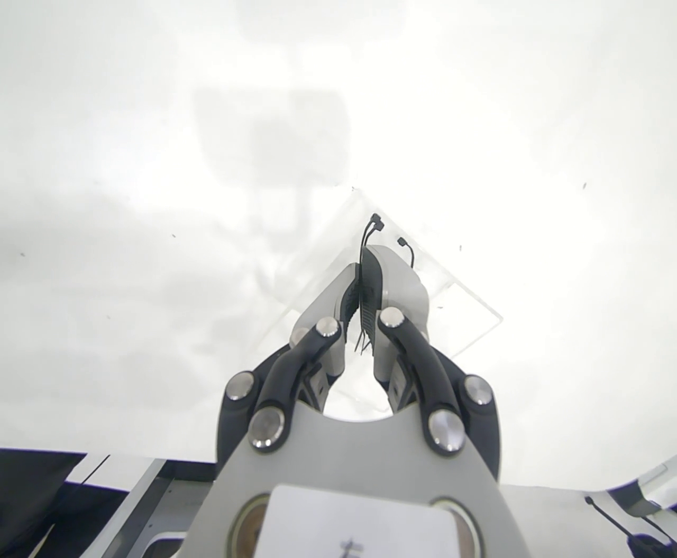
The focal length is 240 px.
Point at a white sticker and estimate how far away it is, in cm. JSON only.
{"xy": [307, 522], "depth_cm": 4.4}
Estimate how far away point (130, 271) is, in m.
0.134
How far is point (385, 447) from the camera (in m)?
0.055
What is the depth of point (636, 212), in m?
0.149
